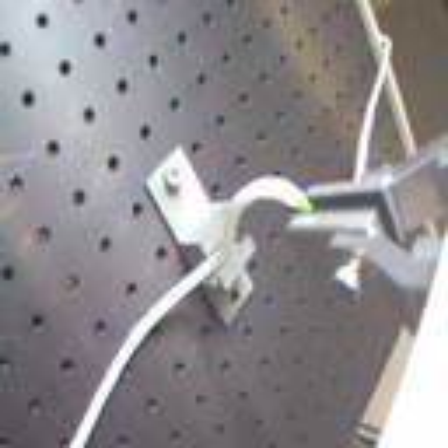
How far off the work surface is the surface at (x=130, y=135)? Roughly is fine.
~0.00 m.

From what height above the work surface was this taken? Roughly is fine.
~0.20 m.

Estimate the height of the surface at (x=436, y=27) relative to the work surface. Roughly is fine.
~0.03 m.

